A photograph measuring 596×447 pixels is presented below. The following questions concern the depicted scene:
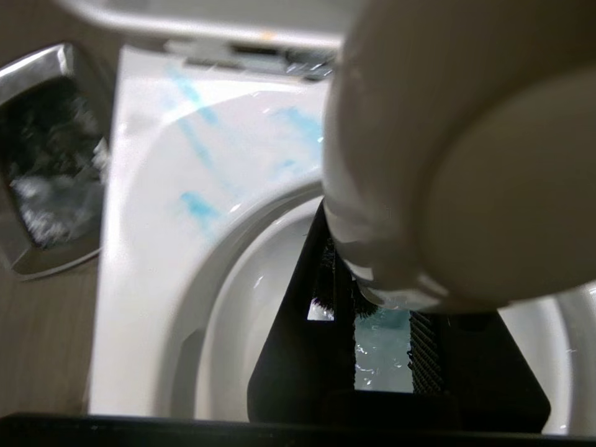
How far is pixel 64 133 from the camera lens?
1.958 ft

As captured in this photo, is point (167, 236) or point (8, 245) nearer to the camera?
point (167, 236)

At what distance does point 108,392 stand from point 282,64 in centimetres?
23.4

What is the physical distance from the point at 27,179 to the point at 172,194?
1.215 feet

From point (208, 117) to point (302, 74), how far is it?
2.57 inches

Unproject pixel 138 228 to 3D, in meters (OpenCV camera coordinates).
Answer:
(-0.102, 0.003, 0.269)

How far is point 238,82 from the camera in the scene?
0.255 metres

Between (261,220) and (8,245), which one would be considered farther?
(8,245)

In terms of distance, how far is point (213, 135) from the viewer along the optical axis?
0.258m

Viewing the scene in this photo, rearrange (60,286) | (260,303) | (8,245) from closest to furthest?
(260,303) < (8,245) < (60,286)

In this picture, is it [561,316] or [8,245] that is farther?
[8,245]

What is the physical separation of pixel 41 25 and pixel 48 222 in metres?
0.260

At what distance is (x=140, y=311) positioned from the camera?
0.871 ft

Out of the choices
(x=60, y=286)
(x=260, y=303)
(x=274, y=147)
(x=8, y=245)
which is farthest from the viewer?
(x=60, y=286)

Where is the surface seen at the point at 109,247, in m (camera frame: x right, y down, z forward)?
(-0.122, 0.016, 0.275)

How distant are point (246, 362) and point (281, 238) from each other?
11.9 centimetres

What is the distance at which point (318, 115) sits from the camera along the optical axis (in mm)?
240

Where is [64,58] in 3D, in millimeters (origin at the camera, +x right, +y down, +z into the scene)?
(-242, -172, 440)

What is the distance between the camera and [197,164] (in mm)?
260

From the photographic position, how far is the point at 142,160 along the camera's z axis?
0.886 feet

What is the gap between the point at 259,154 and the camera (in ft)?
0.818

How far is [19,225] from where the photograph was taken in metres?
0.486

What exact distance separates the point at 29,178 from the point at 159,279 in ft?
1.233
